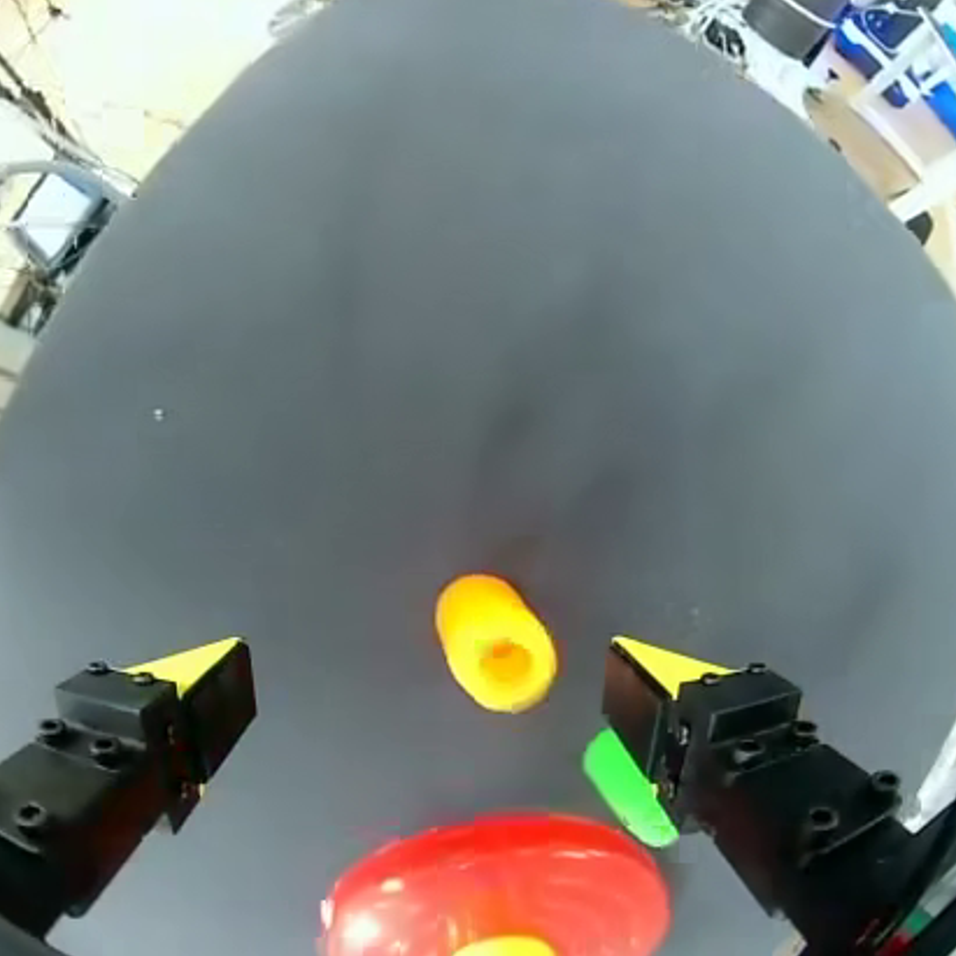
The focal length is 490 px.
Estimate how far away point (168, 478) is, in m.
0.17
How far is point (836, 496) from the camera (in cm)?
18.6
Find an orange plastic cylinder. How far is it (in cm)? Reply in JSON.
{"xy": [498, 643], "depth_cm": 12.6}
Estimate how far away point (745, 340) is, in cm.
18.7
